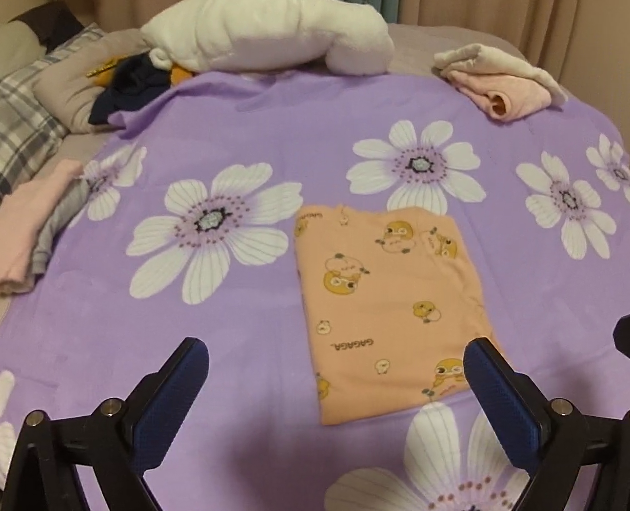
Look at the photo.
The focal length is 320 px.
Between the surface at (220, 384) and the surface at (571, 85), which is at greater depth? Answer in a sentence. That would be the surface at (571, 85).
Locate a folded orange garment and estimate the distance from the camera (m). (387, 304), 0.295m
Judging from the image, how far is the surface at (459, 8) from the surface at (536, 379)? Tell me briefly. 1.442m
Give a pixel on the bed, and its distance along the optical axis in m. (238, 320), 0.318m
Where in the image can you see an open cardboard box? This image doesn't seem to have an open cardboard box in it.
